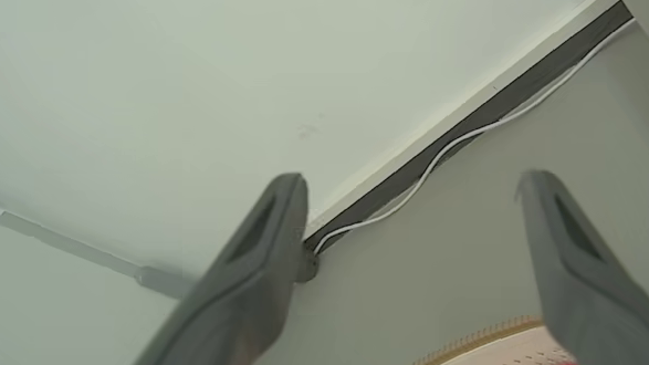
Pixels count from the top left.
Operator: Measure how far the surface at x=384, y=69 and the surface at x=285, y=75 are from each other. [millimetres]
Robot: 135
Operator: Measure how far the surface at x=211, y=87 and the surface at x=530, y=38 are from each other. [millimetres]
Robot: 438
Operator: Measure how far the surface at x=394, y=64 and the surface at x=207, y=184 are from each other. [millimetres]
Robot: 361
